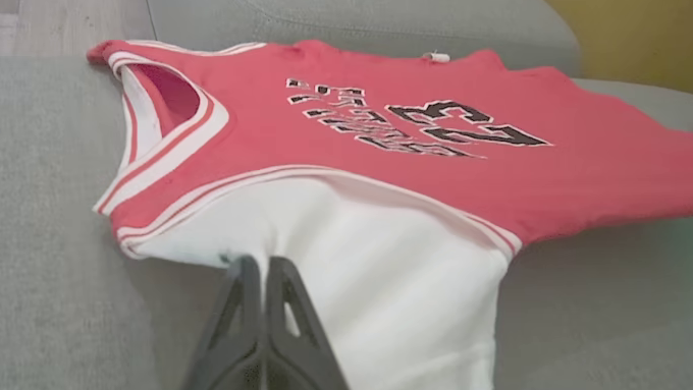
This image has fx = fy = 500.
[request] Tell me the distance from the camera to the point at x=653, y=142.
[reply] 37.9 cm.
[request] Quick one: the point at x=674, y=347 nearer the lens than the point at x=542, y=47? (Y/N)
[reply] Y.
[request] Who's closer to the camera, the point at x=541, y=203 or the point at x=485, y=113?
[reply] The point at x=541, y=203.
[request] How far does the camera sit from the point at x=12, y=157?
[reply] 24.0 cm.
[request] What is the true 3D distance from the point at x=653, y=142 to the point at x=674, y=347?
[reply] 14.9 cm.
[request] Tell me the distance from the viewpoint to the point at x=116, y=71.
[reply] 32.1 cm.
